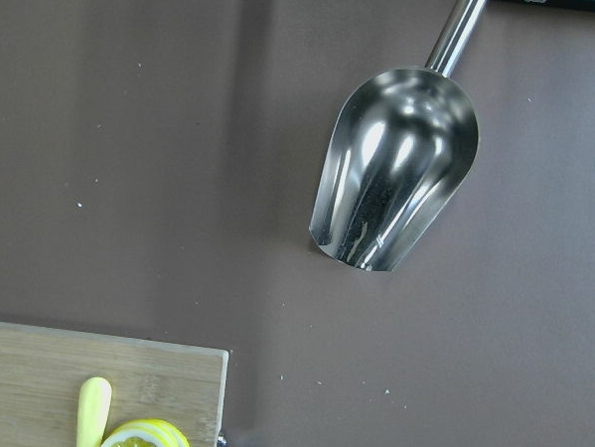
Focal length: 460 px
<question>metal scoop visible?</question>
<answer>Yes.</answer>
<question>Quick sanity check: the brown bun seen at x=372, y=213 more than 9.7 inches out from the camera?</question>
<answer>I can't tell, because I don't see any brown bun.</answer>
